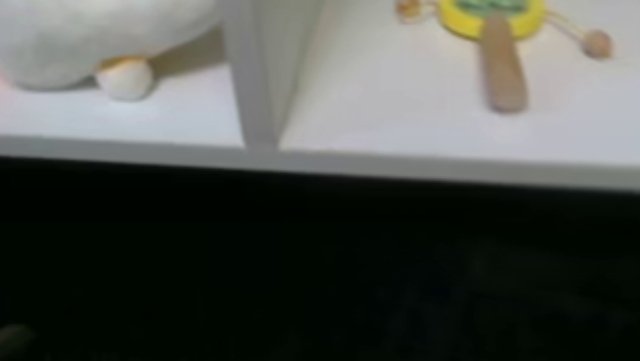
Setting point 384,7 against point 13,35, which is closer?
point 13,35

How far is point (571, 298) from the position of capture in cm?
30.1

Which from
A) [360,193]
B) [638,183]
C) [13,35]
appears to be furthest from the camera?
[360,193]

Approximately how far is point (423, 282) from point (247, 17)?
15.3 cm

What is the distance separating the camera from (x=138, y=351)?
1.003 feet

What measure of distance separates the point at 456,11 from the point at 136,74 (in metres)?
0.149

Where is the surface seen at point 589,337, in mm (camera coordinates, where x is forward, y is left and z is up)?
(287, -117, -68)

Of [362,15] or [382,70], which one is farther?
[362,15]

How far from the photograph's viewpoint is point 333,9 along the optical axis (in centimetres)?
33.8

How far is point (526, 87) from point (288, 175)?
0.483 feet

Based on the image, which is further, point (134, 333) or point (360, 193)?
point (360, 193)

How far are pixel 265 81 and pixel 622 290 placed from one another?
188mm

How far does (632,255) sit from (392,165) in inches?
5.43

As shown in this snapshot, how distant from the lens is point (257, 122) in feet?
0.852

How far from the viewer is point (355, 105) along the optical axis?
28.1 centimetres

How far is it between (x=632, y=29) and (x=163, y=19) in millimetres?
217

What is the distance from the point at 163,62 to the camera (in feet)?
1.018

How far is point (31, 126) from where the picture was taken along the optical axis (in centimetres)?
28.6

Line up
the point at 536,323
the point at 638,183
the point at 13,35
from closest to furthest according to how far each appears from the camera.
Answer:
the point at 638,183
the point at 13,35
the point at 536,323

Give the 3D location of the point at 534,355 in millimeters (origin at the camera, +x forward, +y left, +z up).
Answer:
(284, -91, -74)

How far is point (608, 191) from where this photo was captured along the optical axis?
0.254 meters

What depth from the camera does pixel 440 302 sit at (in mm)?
307

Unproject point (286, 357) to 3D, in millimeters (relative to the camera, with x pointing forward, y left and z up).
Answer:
(296, 14, -76)
